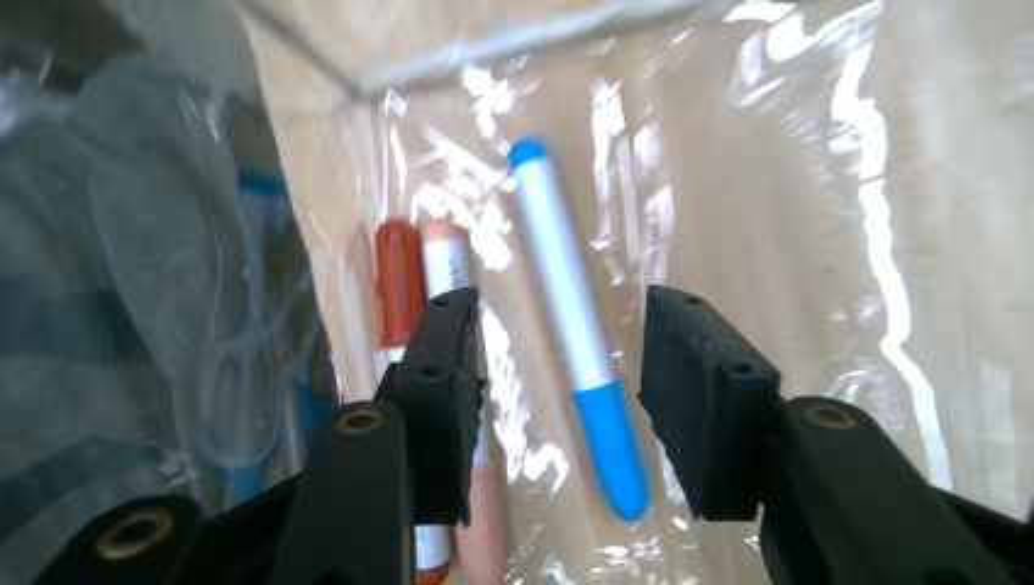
To grasp the blue pen at (574, 330), the gripper must open about 1.4 cm.
The maximum extent of the blue pen at (574, 330) is roughly 13.7 cm.
The camera is separated from the blue pen at (574, 330) by 17.8 cm.
